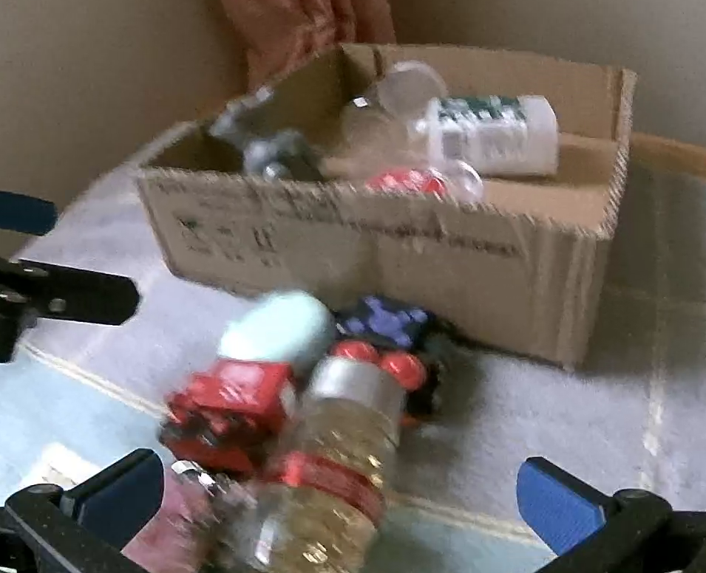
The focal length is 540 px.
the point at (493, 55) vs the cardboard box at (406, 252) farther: The point at (493, 55)
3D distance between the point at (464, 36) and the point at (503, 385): 85.5 centimeters
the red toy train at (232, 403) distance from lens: 21.9 centimeters
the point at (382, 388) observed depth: 20.6 centimeters
